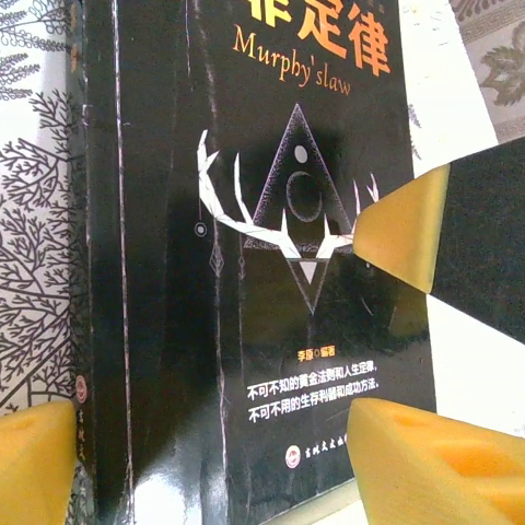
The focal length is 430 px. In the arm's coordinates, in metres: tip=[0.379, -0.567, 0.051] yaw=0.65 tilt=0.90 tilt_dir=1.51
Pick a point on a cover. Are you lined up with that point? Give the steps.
Cover: pixel (245, 120)
Where the gripper would land if it went straight down: (183, 412)
Gap right in the image: about 0.020 m
Gap up in the image: about 0.080 m
Image right, in the arm's axes = (cos(yaw), sin(yaw)) = (cos(0.65), sin(0.65)) = (0.796, 0.605)
Image up, in the arm's axes = (-sin(yaw), cos(yaw)) = (-0.605, 0.796)
Move = gap right * image right + gap up * image up = 0.020 * (0.796, 0.605) + 0.080 * (-0.605, 0.796) = (-0.032, 0.076) m
Target = tip + move = (0.379, -0.567) + (-0.032, 0.076) = (0.347, -0.491) m
Distance to move = sqrt((-0.032)^2 + 0.076^2) = 0.082 m
Lined up (within 0.02 m)? 0.082 >= 0.02, so no
